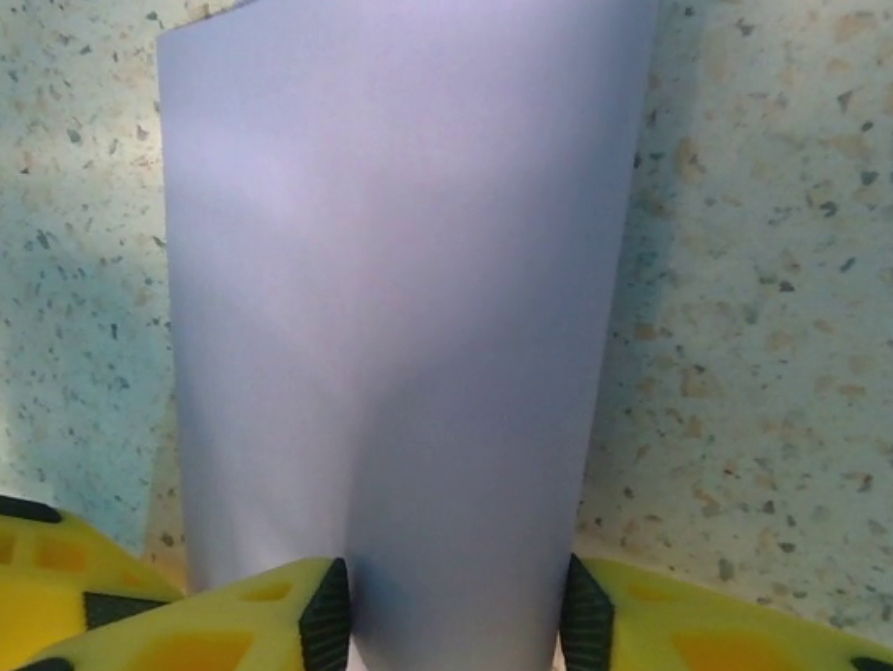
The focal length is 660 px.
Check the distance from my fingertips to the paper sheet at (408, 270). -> 4.6 centimetres
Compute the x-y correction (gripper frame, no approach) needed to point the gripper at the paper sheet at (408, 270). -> left by 0.7 centimetres, up by 4.0 centimetres
